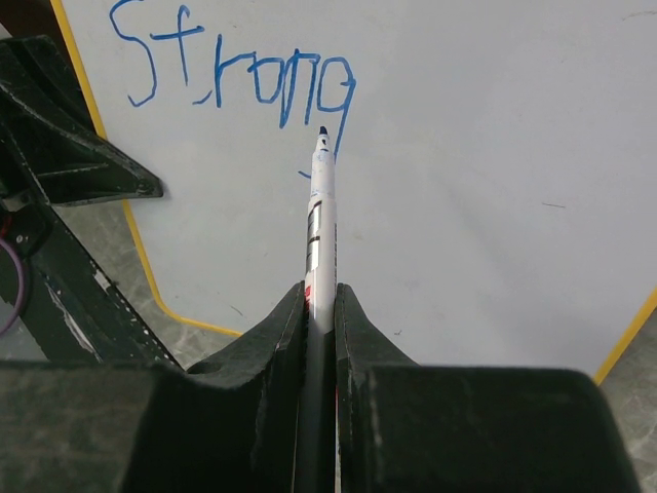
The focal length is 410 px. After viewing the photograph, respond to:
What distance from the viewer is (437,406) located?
33 millimetres

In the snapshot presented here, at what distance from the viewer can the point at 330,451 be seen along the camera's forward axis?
9.8 cm

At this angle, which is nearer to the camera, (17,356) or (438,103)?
(438,103)

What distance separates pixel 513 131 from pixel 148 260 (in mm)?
272

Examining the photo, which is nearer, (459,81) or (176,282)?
(459,81)

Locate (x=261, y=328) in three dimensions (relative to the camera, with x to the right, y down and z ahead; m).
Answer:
(-0.020, 0.022, 0.106)

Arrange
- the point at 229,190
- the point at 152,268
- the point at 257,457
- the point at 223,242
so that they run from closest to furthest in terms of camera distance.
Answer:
1. the point at 257,457
2. the point at 229,190
3. the point at 223,242
4. the point at 152,268

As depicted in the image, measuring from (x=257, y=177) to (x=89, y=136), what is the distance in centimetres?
11.5

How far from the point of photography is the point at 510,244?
220mm

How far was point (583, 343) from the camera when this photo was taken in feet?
0.800

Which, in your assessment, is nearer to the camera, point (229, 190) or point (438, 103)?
point (438, 103)

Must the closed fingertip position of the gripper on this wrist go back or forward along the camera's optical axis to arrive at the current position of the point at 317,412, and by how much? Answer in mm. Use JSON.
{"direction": "back", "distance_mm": 46}

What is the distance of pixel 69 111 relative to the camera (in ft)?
0.840

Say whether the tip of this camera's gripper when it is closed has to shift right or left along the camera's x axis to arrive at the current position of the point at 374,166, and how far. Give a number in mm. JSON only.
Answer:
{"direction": "right", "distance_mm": 25}

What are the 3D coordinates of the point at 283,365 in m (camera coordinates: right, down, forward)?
(-0.011, 0.026, 0.086)

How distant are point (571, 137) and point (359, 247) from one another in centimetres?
12.5

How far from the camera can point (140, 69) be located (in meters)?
0.221

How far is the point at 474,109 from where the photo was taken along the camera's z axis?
185 millimetres

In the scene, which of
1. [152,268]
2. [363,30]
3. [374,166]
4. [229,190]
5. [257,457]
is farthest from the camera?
[152,268]

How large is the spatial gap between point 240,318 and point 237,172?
0.133 meters

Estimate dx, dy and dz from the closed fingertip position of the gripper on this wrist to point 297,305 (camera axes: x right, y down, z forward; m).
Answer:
(-0.007, 0.000, -0.026)

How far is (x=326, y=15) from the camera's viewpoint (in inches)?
7.05

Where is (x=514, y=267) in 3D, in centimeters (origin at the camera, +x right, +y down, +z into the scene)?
(10.1, 1.3, 22.8)

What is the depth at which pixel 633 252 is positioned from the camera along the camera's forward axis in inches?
8.06

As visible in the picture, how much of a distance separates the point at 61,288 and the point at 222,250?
330 millimetres

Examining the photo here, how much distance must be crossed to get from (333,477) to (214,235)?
211mm

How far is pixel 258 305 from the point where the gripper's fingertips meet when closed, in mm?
171
